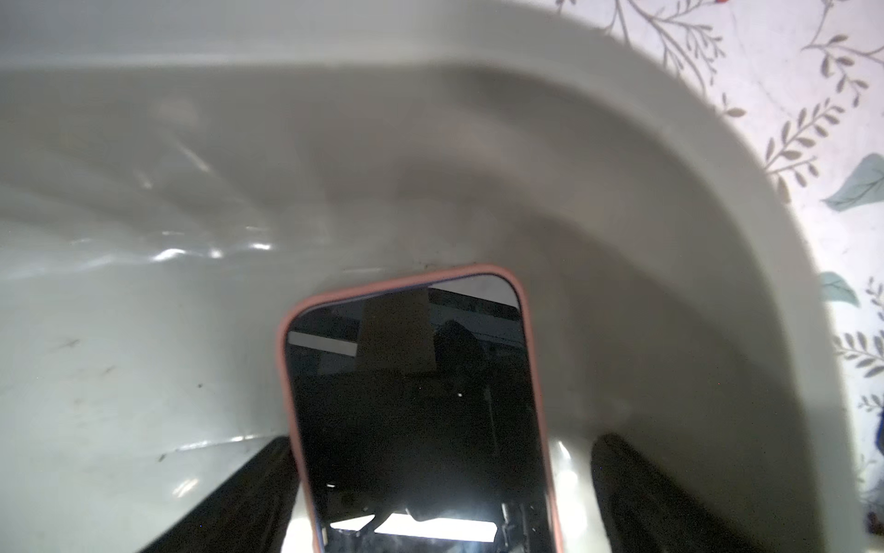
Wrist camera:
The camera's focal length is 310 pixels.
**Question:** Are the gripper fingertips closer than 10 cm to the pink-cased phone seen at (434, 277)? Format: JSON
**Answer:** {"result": true}

